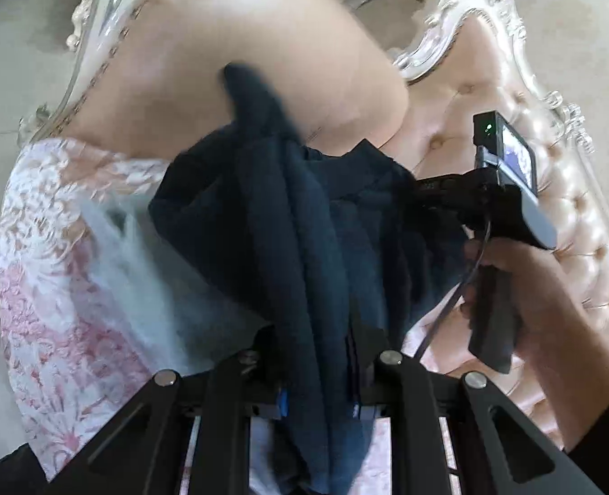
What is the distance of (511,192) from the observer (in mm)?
163

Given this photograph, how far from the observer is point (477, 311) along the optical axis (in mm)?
188

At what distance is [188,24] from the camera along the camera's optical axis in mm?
152

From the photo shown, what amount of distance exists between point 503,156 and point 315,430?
10.01 inches

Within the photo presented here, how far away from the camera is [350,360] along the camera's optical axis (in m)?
0.084

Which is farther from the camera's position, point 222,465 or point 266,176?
point 266,176

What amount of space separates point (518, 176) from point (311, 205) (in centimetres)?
23.6

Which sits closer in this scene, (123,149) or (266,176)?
(266,176)

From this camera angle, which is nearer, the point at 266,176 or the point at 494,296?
the point at 266,176

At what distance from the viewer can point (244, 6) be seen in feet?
0.524

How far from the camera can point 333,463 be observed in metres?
0.085

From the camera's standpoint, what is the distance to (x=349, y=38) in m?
0.261

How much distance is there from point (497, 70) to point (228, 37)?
20.95 inches

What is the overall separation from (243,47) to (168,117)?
94 mm

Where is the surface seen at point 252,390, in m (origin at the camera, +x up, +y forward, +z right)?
(-0.043, 0.074, -0.016)

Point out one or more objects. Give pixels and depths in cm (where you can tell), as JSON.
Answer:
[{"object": "pale light-blue cloth", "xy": [137, 270]}, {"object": "dark navy garment", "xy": [300, 234], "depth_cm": 9.2}, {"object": "pink-and-white floral cover", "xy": [52, 270]}]

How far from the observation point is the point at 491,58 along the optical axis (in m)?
0.375

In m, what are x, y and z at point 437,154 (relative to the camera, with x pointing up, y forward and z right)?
(0.179, 0.471, 0.255)
